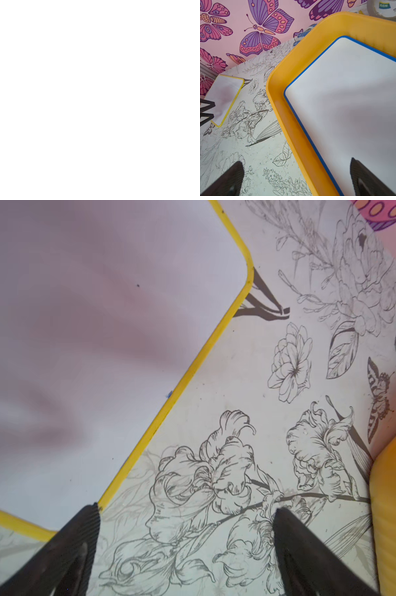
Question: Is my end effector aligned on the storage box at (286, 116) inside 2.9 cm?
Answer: no

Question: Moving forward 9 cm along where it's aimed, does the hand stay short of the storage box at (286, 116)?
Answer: yes

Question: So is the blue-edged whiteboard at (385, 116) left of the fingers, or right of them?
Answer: right

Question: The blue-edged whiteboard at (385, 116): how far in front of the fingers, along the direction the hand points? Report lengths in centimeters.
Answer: ~9.9 cm

